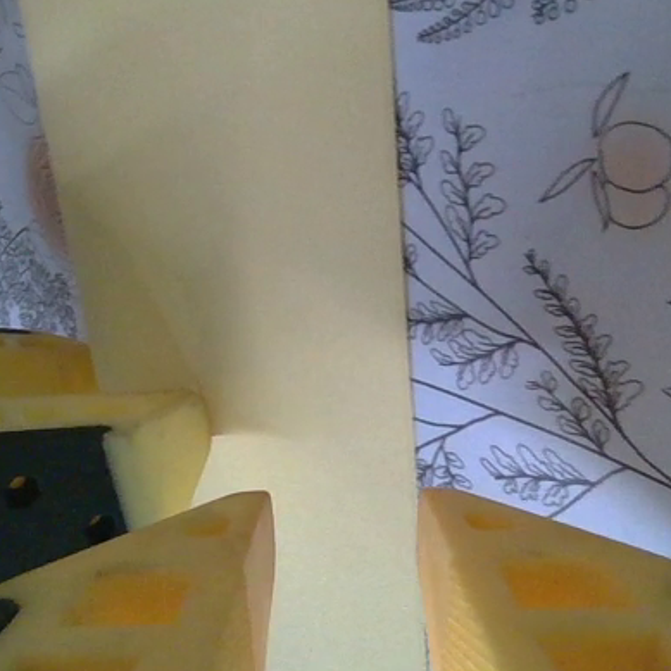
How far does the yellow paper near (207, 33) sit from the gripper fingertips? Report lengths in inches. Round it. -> 4
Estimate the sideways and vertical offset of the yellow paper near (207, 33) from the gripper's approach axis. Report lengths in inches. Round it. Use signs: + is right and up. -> (-1, 2)
